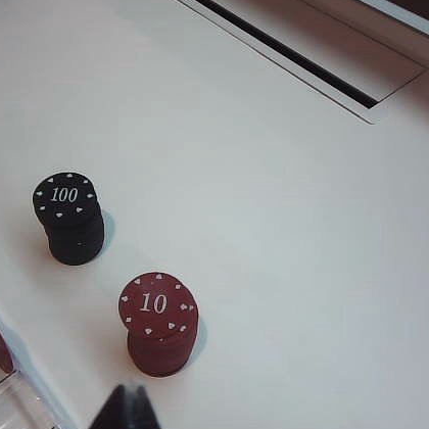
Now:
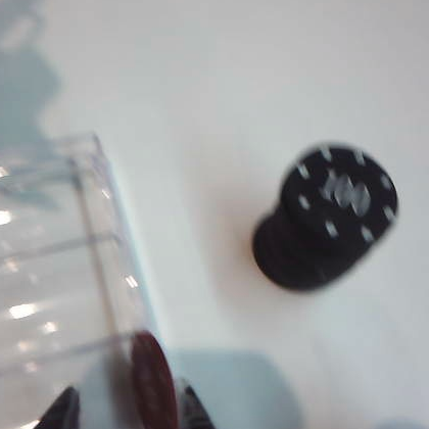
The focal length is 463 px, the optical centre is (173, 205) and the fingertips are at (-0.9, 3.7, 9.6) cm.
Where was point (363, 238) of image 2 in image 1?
[77, 212]
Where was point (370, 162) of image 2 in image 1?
[75, 174]
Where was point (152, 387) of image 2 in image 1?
out of view
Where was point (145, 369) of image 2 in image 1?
out of view
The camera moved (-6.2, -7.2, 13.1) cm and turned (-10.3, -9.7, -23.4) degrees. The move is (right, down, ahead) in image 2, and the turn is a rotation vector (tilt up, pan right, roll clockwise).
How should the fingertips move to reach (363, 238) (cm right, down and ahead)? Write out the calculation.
Same point in image 1: (77, 212)
Lens distortion: small
Without the rotation = (77, 212) rotated by (10.3, 9.7, 23.4) degrees = (176, 108)
Shift in x = 176 - 363 = -187 px
Pixels from centre = 176 - 173 = 3 px
Depth = (focal length × move right - pixels from centre × move ahead) / shift = (463 × (-6.2) - 3 × 13.1) / (-187) = (-2870.6 - 39.3) / (-187) = -2909.9 / (-187) = 15.6 cm
Right of the camera = (x - centre x) × depth / focal length = (363 - 173) × 15.6 / 463 = 6.4 cm
Down from the camera = (y - centre y) × depth / focal length = (238 - 205) × 15.6 / 463 = 1.1 cm
From the fingertips = (right, down, depth) - fingertips = (6.4, 1.1, 15.6) - (-0.9, 3.7, 9.6) = (7.3, -2.6, 6.0) cm
Between the fingers? no
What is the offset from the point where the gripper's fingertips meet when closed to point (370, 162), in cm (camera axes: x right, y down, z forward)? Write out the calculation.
Same point in image 1: (75, 174)
Lens distortion: small
Without the rotation = (75, 174) rotated by (10.3, 9.7, 23.4) degrees = (189, 70)
Shift in x = 189 - 370 = -181 px
Pixels from centre = 189 - 173 = 16 px
Depth = (focal length × move right - pixels from centre × move ahead) / shift = (463 × (-6.2) - 16 × 13.1) / (-181) = (-2870.6 - 209.6) / (-181) = -3080.2 / (-181) = 17.0 cm
Right of the camera = (x - centre x) × depth / focal length = (370 - 173) × 17.0 / 463 = 7.2 cm
Down from the camera = (y - centre y) × depth / focal length = (162 - 205) × 17.0 / 463 = -1.6 cm
From the fingertips = (right, down, depth) - fingertips = (7.2, -1.6, 17.0) - (-0.9, 3.7, 9.6) = (8.1, -5.3, 7.4) cm
Between the fingers? no
